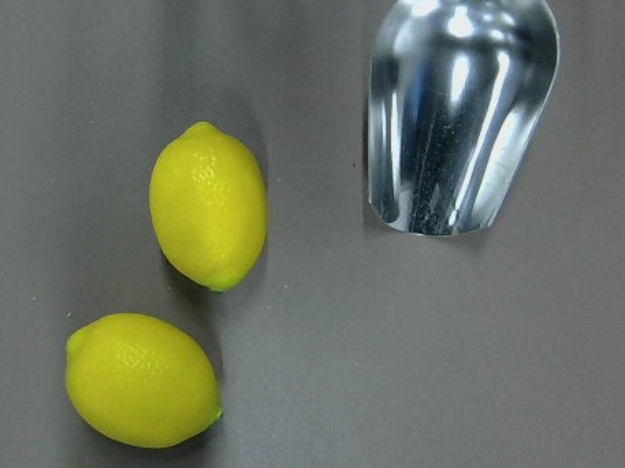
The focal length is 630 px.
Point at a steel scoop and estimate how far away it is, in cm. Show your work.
Pixel: (467, 45)
Opposite edges: (386, 19), (549, 87)
Apparent span = sqrt((549 - 386)^2 + (87 - 19)^2) = 177 px
True span: about 9.3 cm
Distance from the camera = focal length * true span / apparent span = 630 * 9.3 / 177 = 33.1 cm
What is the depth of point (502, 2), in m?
0.33
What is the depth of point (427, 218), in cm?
36.4
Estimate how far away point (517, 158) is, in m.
0.34
